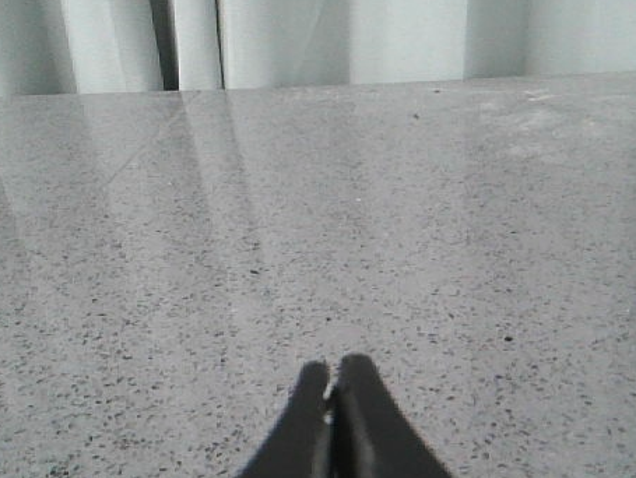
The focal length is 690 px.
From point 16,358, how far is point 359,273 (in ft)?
0.50

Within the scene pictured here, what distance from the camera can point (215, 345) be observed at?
28.5 cm

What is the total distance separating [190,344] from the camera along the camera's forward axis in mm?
287

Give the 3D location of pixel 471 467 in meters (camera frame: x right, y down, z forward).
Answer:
(0.048, 0.071, 0.217)

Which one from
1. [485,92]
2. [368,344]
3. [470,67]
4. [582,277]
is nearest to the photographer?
[368,344]

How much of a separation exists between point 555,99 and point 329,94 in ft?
0.65

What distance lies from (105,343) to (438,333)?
0.14 metres

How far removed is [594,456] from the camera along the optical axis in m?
0.22

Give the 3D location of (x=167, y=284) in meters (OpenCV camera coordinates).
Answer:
(-0.073, 0.022, 0.334)

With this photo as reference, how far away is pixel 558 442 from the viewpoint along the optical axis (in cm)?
22.4

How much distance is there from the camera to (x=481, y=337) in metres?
0.28

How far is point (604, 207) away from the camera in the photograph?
376 millimetres

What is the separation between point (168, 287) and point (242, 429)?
11.1cm

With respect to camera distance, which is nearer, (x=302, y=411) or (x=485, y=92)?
(x=302, y=411)

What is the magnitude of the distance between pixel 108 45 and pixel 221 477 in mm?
538

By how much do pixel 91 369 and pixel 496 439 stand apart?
6.19 inches

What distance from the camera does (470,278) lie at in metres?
0.32

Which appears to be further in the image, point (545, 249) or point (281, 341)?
point (545, 249)

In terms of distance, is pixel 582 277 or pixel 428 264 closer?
pixel 582 277

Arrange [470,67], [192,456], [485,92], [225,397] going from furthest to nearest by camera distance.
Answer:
[470,67] → [485,92] → [225,397] → [192,456]

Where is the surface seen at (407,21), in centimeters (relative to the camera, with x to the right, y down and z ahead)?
(8.2, -20.0, 62.9)

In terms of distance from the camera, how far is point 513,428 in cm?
23.0

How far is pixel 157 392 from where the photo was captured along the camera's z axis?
262 mm
